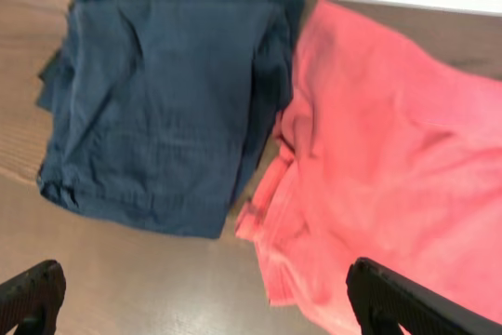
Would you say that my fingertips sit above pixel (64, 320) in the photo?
yes
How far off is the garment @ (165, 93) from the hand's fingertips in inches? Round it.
around 10 in
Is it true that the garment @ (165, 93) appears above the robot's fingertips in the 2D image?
yes
